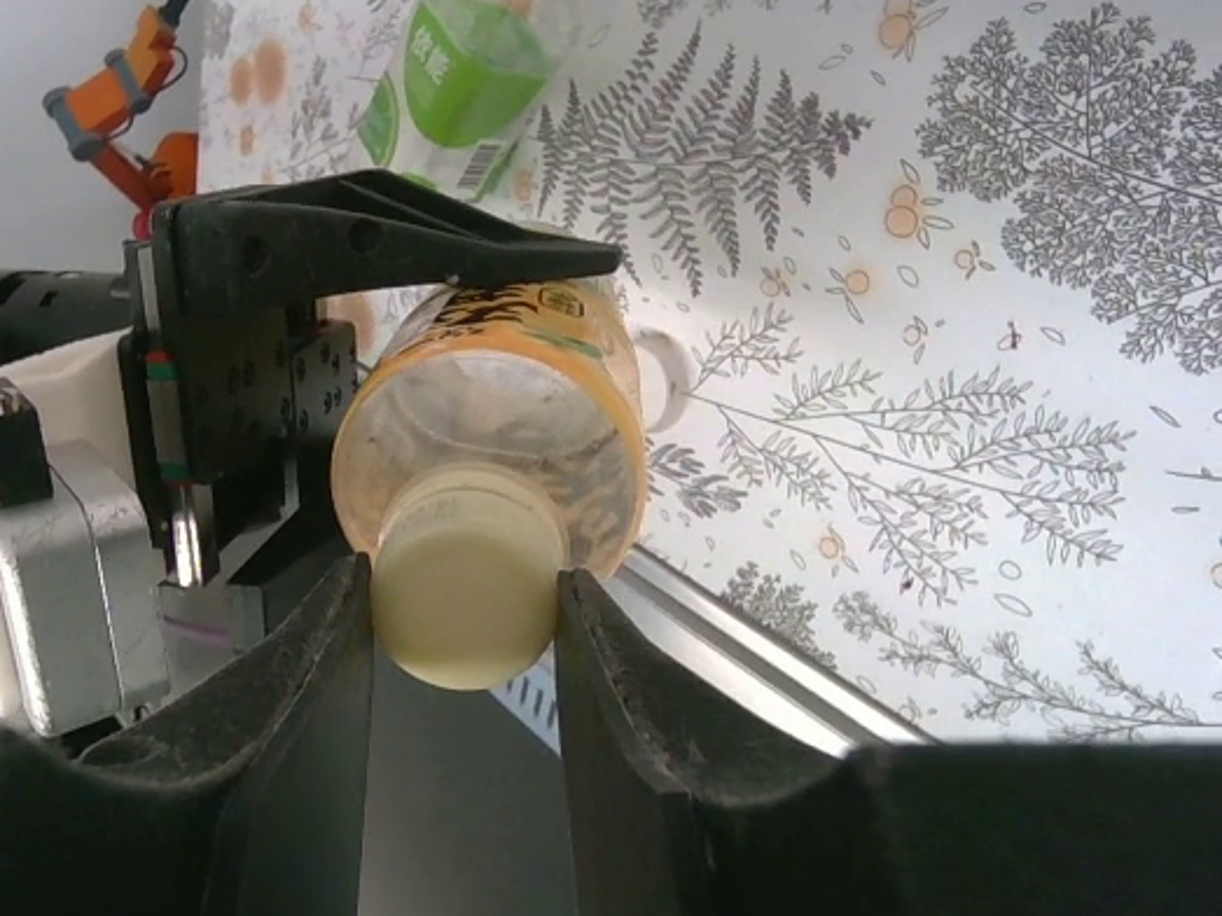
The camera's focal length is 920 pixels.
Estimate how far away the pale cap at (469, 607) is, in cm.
15.2
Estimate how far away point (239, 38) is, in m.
0.614
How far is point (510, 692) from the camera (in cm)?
49.9
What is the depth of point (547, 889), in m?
0.499
